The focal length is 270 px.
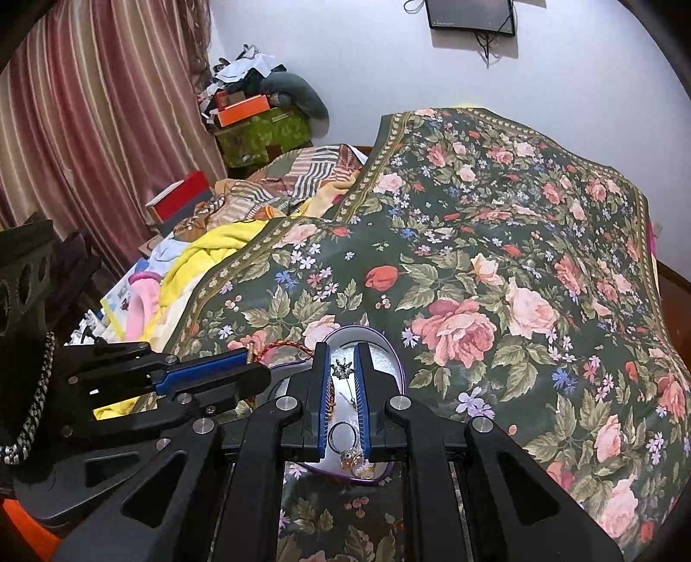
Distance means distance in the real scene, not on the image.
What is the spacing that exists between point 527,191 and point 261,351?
20.08 inches

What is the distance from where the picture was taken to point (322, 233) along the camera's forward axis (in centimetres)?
28.8

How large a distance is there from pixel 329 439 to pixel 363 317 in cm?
10.2

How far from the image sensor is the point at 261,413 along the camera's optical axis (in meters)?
0.072

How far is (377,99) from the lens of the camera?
3.941ft

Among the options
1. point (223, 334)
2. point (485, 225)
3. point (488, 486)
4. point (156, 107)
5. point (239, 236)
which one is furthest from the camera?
point (156, 107)

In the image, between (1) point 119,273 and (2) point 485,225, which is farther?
(1) point 119,273

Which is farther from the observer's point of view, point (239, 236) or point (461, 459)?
point (239, 236)

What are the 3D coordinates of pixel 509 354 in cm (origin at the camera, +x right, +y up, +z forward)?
(12.2, -4.9, 15.6)

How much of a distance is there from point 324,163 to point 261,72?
80.5cm

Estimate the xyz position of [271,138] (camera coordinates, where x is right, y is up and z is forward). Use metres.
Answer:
(-0.365, 0.826, 1.298)

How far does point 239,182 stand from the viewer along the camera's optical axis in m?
0.844

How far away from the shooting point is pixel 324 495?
0.134m

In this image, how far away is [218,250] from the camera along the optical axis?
0.418 m

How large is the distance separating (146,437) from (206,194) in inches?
45.74

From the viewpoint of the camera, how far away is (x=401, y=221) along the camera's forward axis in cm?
40.3

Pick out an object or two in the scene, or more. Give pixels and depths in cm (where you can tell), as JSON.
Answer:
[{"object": "dark floral blanket", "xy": [496, 259], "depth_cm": 21.6}, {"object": "plain ring", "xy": [339, 435]}, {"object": "screen", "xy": [470, 14]}, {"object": "heart-shaped tray", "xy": [399, 376]}, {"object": "small silver starburst pin", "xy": [343, 370], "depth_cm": 17.2}]

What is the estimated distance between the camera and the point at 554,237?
0.271m
